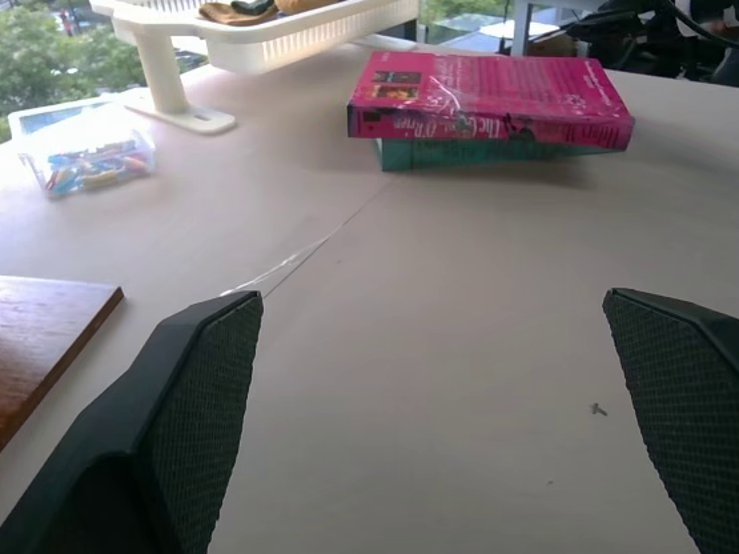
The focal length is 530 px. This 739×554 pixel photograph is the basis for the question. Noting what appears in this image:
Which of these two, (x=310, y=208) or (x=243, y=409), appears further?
(x=310, y=208)

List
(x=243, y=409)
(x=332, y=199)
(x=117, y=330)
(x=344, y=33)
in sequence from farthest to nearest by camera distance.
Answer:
1. (x=344, y=33)
2. (x=332, y=199)
3. (x=117, y=330)
4. (x=243, y=409)

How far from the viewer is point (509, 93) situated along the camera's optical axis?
44.8cm

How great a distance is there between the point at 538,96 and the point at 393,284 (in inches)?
9.28

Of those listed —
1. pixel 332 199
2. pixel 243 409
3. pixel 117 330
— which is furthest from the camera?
pixel 332 199

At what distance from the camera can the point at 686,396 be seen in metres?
0.076

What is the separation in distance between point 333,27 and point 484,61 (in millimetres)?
158

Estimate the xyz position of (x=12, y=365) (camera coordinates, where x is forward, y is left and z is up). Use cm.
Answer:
(26.9, 18.1, -4.5)

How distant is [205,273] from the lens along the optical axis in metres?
0.339

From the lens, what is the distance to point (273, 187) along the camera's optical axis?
16.80 inches

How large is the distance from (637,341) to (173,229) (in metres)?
0.350

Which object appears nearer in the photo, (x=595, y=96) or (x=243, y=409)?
(x=243, y=409)

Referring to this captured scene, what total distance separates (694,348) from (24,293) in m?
0.347

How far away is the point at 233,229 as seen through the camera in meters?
0.378

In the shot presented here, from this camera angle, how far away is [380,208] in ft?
1.287

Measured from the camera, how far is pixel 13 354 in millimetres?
275

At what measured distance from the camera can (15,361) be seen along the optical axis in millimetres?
272

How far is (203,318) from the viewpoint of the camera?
0.266 feet

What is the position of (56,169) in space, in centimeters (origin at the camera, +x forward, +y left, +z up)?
(41.8, 24.7, 8.5)

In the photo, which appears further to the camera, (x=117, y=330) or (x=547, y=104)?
(x=547, y=104)

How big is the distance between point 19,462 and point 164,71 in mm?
413

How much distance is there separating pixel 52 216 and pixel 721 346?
0.447 m

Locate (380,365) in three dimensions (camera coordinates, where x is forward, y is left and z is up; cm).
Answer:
(27.4, -0.6, -4.6)
